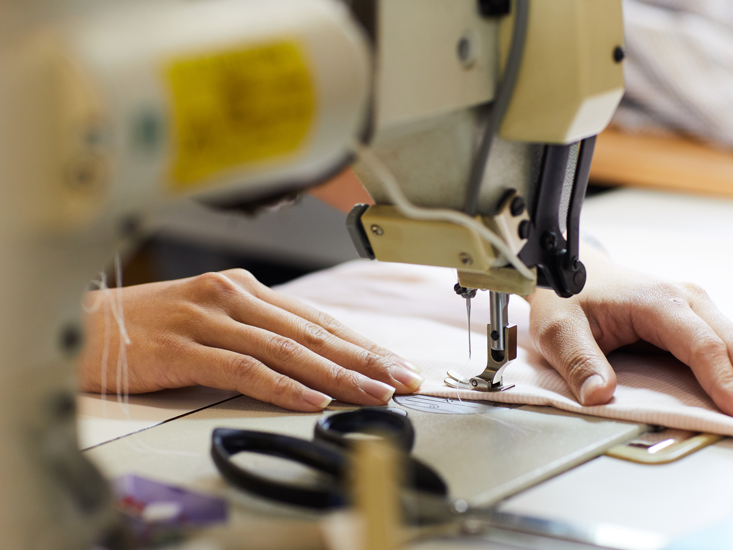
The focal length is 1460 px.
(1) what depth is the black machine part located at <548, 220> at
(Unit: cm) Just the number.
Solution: 66.0
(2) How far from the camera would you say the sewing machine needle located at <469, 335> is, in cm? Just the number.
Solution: 74.7
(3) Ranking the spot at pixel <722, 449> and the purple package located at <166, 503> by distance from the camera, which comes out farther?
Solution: spot at pixel <722, 449>
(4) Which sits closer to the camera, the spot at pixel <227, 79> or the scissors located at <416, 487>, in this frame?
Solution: spot at pixel <227, 79>
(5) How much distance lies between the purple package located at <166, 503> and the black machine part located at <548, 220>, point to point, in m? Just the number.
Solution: 0.218
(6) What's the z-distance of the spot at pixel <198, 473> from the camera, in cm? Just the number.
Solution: 61.8
